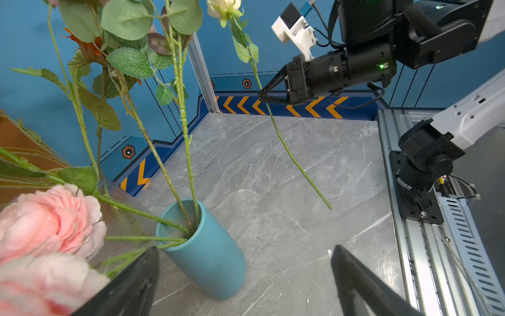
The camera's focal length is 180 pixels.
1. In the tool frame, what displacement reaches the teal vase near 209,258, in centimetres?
left by 5.1cm, then down by 15.1cm, then forward by 10.4cm
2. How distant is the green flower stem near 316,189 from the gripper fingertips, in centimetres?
42.2cm
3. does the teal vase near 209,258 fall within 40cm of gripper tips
yes
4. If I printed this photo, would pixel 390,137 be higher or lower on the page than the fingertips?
higher
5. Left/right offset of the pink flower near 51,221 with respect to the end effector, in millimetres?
left by 145mm
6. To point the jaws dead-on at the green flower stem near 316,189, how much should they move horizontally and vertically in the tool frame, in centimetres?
right by 19.1cm, then down by 20.0cm
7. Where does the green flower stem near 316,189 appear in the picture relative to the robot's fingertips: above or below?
above
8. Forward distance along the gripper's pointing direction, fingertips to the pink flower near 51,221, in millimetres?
38mm
